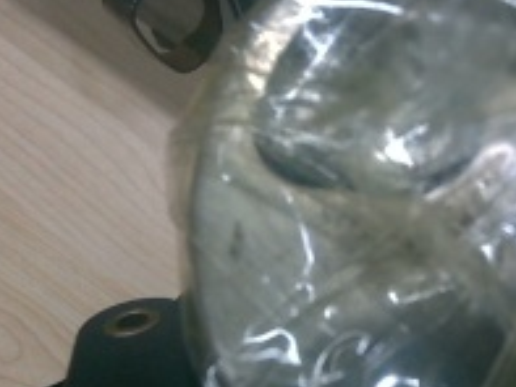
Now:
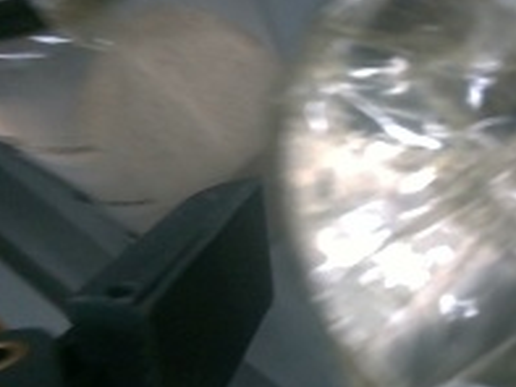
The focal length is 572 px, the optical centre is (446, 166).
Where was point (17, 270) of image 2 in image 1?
out of view
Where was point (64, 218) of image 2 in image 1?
out of view
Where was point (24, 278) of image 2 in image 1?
out of view
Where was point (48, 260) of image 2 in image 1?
out of view
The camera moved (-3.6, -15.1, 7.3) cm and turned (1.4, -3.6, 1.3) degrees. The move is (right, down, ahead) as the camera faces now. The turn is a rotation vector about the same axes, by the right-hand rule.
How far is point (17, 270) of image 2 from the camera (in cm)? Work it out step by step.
Same point in image 1: out of view, so can't triangulate
Depth ≈ 13.2 cm
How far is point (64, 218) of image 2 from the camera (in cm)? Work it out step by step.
Same point in image 1: out of view, so can't triangulate
Depth ≈ 15.6 cm
